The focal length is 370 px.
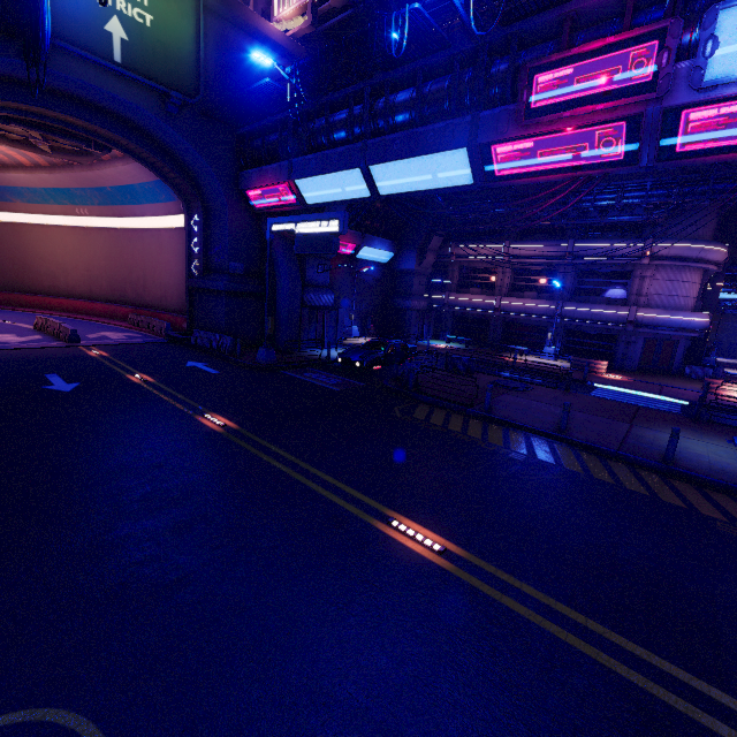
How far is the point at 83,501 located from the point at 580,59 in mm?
15925

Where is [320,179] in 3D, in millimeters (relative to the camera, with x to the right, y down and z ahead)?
(-2304, -9133, 17766)

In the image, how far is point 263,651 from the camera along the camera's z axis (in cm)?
448

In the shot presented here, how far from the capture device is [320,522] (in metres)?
7.02

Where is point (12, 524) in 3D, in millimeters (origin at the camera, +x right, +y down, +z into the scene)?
(-6041, 2645, 6246)

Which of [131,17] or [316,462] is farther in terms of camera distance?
[131,17]

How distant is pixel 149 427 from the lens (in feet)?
34.8

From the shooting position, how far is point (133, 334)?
25828 mm

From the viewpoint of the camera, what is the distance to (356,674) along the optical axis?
14.1ft

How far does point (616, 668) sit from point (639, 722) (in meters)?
0.62

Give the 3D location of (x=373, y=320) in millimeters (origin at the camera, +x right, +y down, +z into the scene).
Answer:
(486, -4482, 34562)

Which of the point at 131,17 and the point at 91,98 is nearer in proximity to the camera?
the point at 131,17

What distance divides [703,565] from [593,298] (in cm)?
2598

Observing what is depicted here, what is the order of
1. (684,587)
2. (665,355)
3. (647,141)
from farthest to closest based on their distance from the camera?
(665,355), (647,141), (684,587)

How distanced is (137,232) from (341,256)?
16422mm

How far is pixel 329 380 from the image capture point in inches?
701

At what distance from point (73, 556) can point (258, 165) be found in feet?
70.2

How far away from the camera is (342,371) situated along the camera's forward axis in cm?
2002

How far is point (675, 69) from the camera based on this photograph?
9.15 metres

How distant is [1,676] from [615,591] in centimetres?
817

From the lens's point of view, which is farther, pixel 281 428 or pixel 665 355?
pixel 665 355

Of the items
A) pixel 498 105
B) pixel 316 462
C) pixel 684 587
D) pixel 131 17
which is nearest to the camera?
pixel 684 587

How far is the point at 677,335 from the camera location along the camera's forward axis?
27.1 metres
